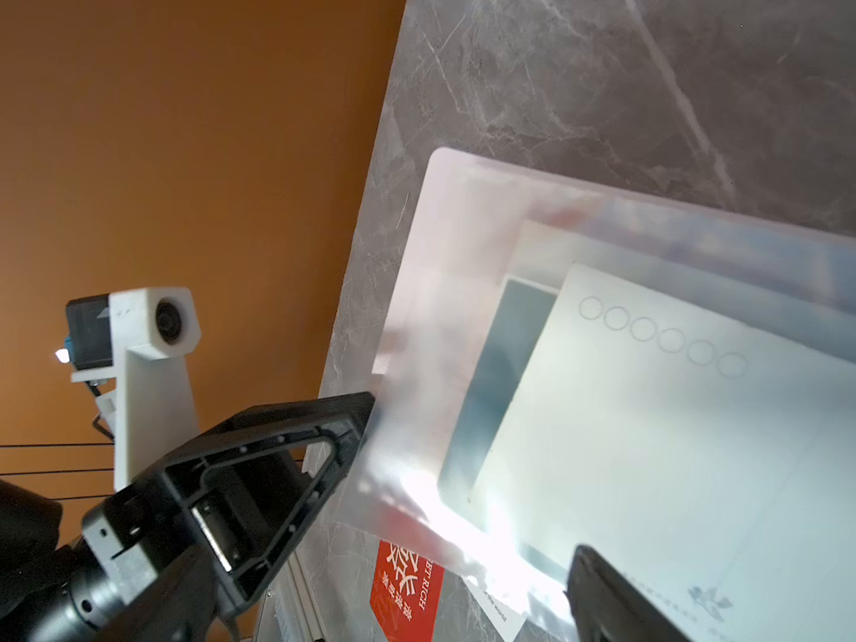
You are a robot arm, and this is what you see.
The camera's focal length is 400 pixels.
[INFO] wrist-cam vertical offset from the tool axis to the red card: down: 24.0 cm
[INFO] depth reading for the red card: 34.7 cm
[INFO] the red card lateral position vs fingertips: right: 1.4 cm
